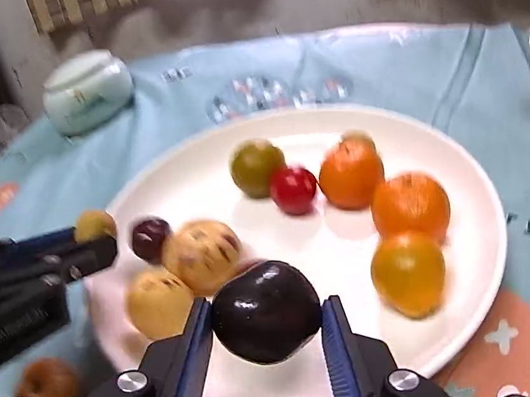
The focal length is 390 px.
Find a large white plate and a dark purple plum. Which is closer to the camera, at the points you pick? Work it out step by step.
Large white plate: at (464, 189), depth ≈ 22.4 cm
Dark purple plum: at (266, 301), depth ≈ 11.5 cm
Comparison: 11.5 < 22.4
Answer: dark purple plum
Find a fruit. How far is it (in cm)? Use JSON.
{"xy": [94, 225], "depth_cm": 19.7}
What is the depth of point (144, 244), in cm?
24.5
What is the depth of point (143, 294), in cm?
19.1
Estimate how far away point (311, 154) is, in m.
0.31
